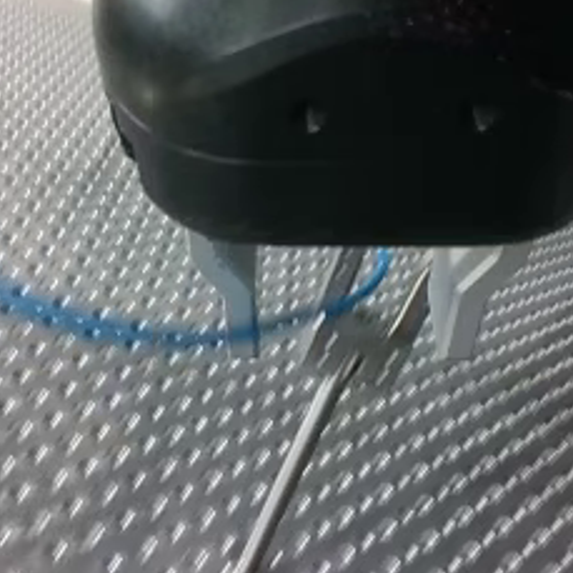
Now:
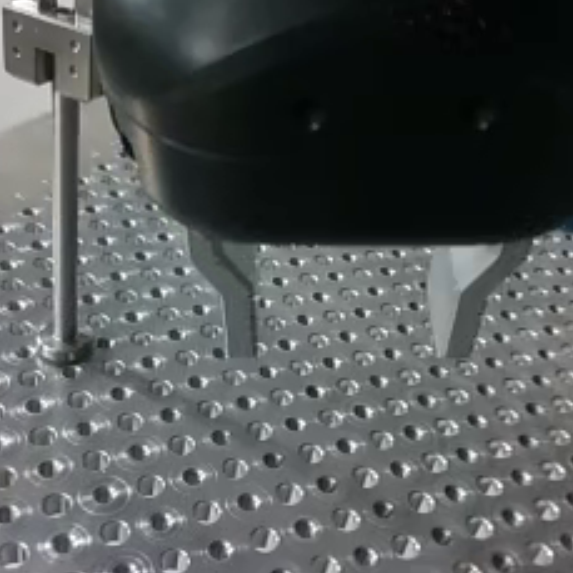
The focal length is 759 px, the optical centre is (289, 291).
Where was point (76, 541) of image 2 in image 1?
out of view
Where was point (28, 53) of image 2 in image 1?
out of view
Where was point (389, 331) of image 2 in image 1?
out of view
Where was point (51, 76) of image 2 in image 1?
out of view
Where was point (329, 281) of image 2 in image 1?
out of view
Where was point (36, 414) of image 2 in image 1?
out of view
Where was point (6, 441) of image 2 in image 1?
out of view
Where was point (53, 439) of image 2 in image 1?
out of view
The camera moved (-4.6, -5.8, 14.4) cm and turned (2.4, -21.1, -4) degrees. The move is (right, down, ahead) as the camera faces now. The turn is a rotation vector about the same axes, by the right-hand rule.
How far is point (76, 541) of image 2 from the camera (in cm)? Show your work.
Same point in image 1: out of view, so can't triangulate
Estimated depth ≈ 22.1 cm
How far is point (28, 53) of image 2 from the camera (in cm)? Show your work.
Same point in image 1: out of view, so can't triangulate
Estimated depth ≈ 21.4 cm
